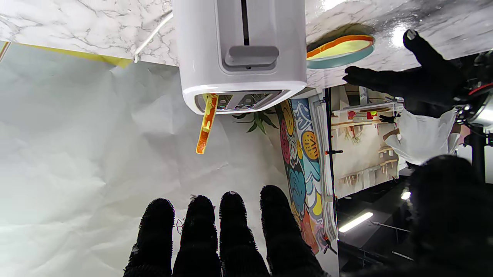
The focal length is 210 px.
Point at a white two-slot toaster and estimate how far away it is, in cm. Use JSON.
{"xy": [238, 42], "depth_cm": 18.8}
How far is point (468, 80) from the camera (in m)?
0.327
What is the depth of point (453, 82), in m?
0.328
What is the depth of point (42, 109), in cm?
58.7
